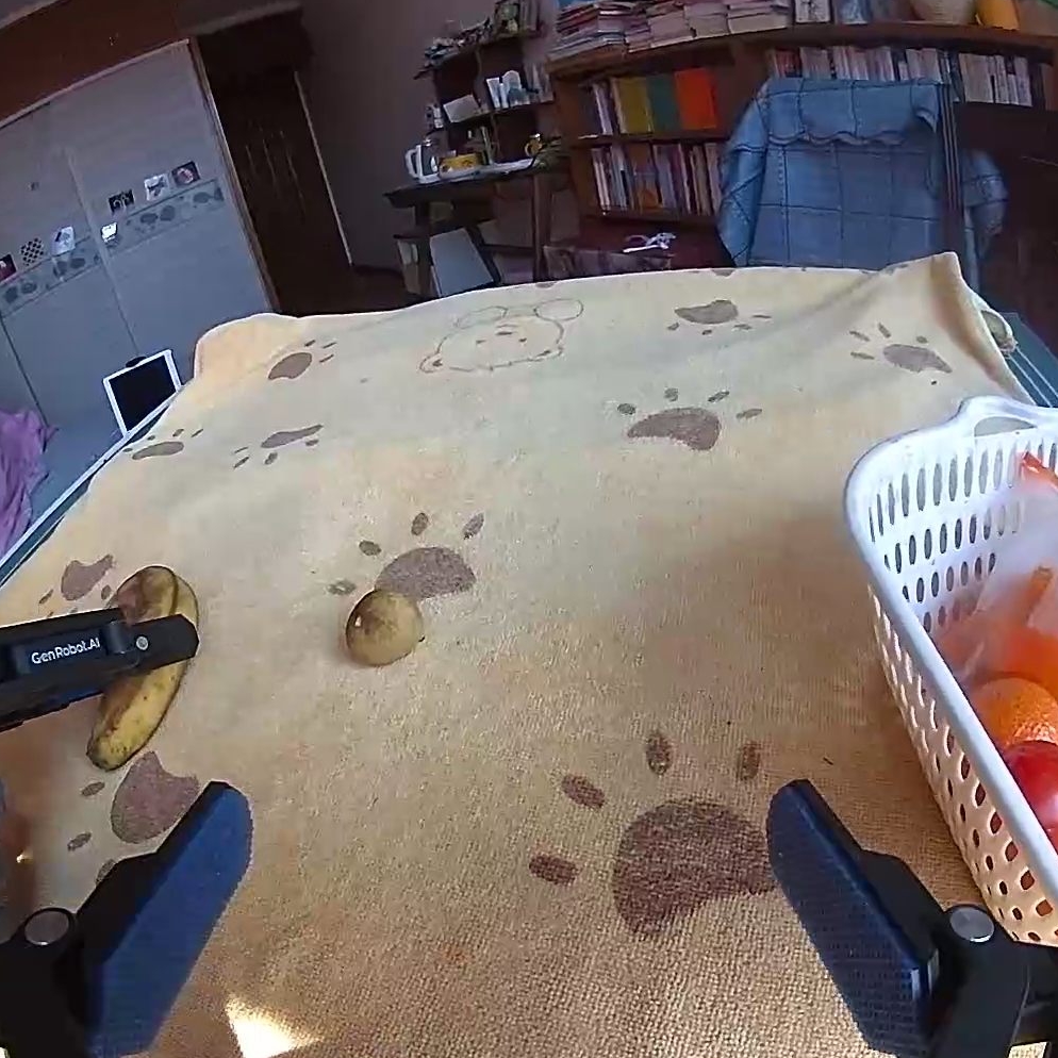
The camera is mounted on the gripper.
If this photo were printed and then turned round through a full circle, which side would the white basket at 914,474 be on, left or right?
Answer:
Right
Sweeping across the image from its left edge, which of the small round brownish fruit at 382,627 or the banana at 134,705 would the gripper draw level with first?
Answer:
The banana
If this photo were mirrored left-to-right, would the small round brownish fruit at 382,627 then appear to the right of the banana at 134,705?
Answer:
No
